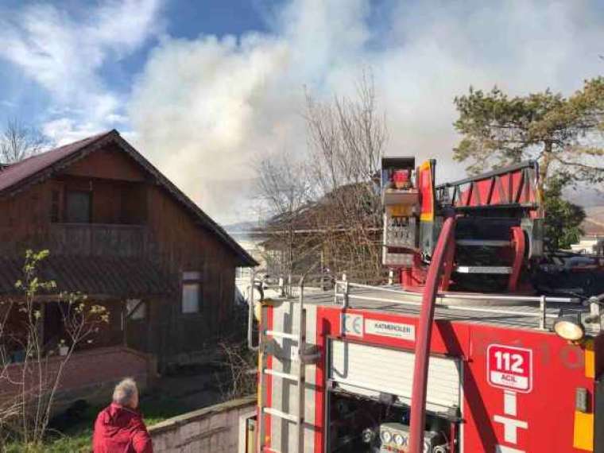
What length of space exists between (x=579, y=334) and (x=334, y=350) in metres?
2.15

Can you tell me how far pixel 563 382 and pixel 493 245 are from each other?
2.04 metres

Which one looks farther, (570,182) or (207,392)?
(570,182)

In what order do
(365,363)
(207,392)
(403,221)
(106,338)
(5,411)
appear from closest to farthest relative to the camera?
(365,363) → (403,221) → (5,411) → (207,392) → (106,338)

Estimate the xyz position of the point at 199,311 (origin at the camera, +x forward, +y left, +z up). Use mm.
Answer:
(16719, 3356, -2781)

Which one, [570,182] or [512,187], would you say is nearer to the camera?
[512,187]

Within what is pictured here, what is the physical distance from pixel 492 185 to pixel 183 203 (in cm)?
1087

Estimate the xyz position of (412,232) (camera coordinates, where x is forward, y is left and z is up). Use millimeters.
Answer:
(5383, -1165, -63)

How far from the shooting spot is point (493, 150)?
56.5 feet

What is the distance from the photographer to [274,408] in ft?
16.7

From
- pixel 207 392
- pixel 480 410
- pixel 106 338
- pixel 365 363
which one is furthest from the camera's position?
pixel 106 338

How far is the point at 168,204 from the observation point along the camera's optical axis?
15734mm

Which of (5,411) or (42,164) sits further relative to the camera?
(42,164)

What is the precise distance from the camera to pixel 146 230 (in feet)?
49.4

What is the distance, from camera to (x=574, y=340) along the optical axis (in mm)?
3330

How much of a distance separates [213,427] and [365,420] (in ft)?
11.8

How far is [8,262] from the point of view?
1180 centimetres

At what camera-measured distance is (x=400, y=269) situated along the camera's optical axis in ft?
19.9

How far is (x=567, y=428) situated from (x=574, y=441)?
0.08 m

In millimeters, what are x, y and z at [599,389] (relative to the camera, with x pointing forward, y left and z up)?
(3463, -2026, -1112)

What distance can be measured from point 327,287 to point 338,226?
848 cm

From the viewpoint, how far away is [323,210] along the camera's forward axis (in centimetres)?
1630

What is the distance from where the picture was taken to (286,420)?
5023 millimetres
